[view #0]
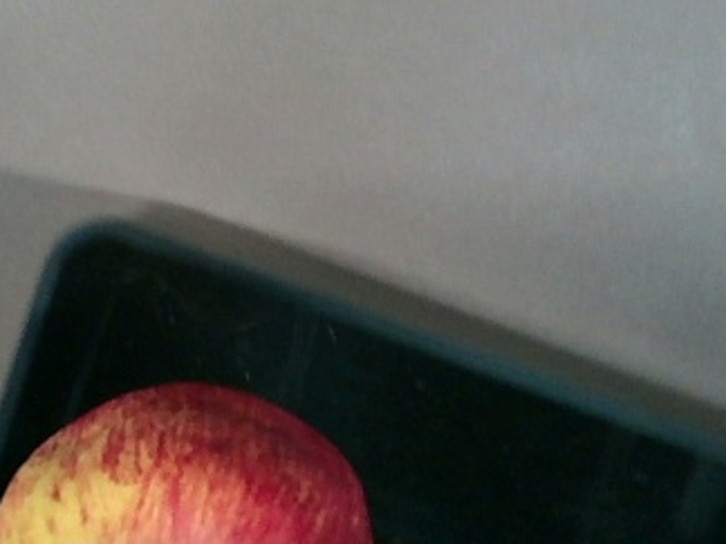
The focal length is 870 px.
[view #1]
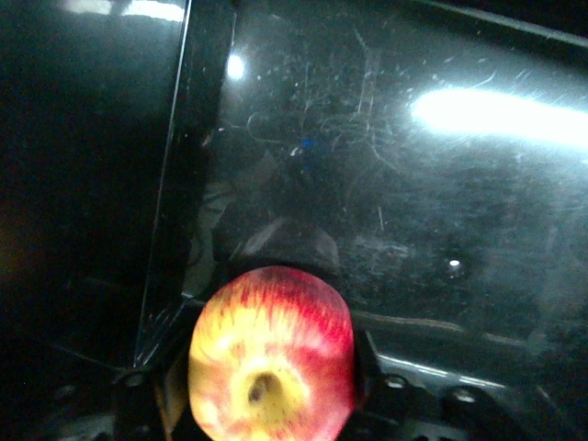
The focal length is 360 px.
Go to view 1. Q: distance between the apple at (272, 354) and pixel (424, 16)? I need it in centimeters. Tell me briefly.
Somewhere around 14.7 cm.
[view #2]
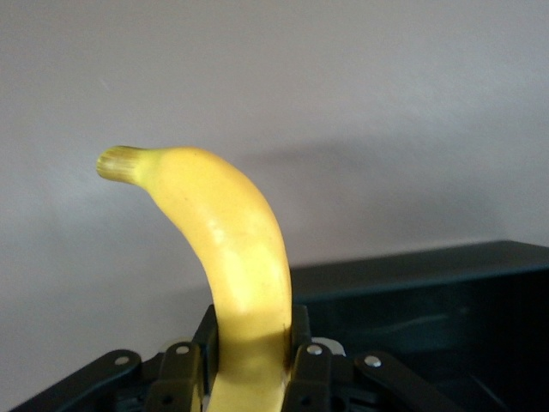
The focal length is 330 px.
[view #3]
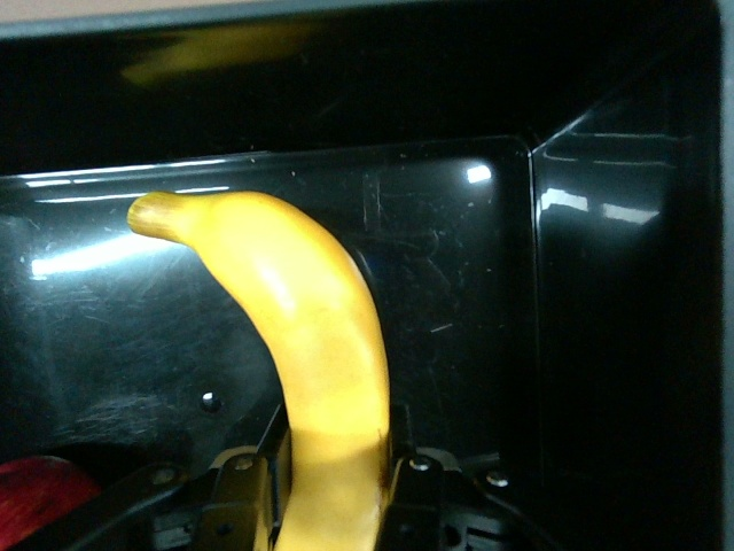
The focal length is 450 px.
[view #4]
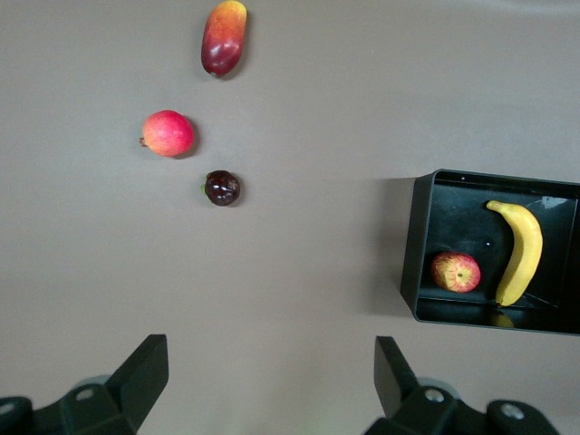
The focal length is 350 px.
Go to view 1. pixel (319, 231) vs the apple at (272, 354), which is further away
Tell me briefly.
My answer is pixel (319, 231).
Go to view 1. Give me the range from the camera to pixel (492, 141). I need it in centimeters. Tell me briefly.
It's roughly 15.8 cm from the lens.
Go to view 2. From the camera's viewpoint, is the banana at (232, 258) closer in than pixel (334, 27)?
yes
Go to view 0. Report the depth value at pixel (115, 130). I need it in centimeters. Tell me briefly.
It's 27.8 cm away.
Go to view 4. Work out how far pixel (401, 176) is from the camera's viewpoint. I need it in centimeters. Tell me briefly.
I'd say 63.2 cm.
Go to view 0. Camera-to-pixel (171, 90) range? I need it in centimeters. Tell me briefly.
Somewhere near 27.7 cm.
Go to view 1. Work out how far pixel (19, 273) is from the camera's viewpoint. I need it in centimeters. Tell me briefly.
I'd estimate 19.1 cm.
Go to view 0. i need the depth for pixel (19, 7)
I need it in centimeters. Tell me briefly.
Maybe 26.6 cm.
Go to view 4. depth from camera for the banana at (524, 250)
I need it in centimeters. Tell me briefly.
60.8 cm.
